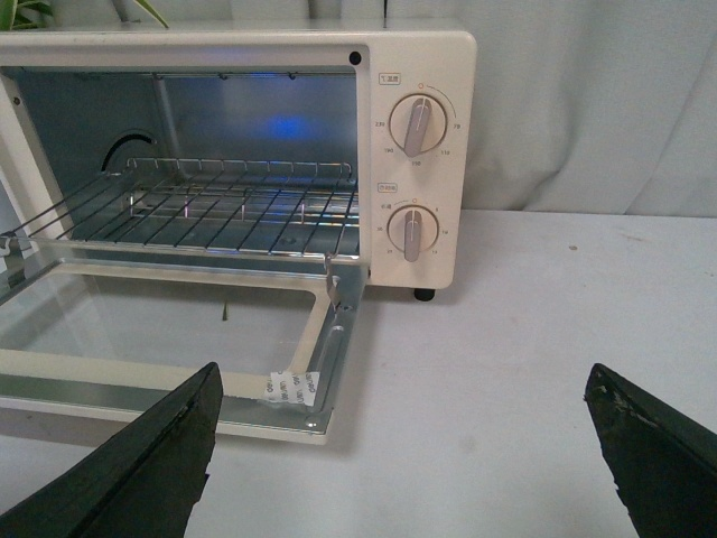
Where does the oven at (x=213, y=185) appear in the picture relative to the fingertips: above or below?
Above.
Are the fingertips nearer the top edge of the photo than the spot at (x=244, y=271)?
No.
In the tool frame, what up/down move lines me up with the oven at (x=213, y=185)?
Down: 92 mm.
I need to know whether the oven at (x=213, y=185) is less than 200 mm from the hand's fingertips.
No.
